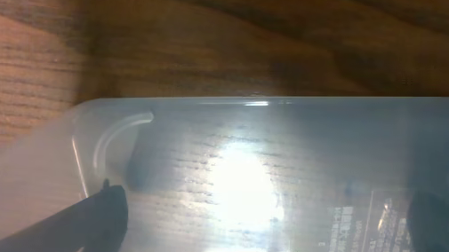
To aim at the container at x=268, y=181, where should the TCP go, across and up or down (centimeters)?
0.1 to the right, 0.5 up
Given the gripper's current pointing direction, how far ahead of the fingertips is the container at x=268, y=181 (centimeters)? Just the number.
1.0
